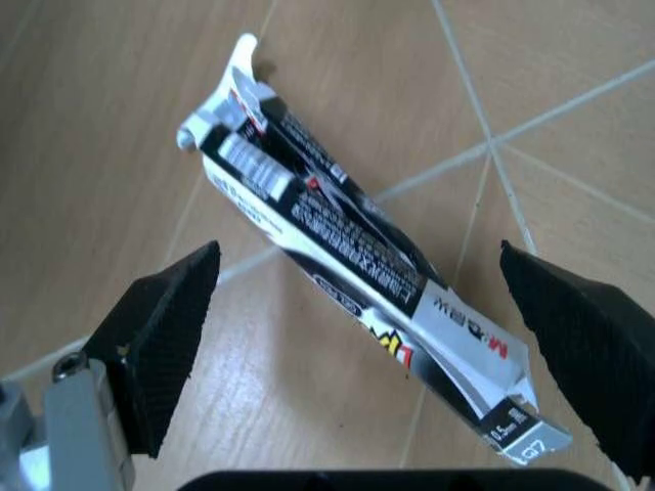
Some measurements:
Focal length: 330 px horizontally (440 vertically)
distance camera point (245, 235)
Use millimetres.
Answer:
194mm
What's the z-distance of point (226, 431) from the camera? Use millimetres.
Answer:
177mm
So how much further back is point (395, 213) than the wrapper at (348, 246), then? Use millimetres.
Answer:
43mm
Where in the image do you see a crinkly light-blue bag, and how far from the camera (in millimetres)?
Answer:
I don't see any crinkly light-blue bag in this image.
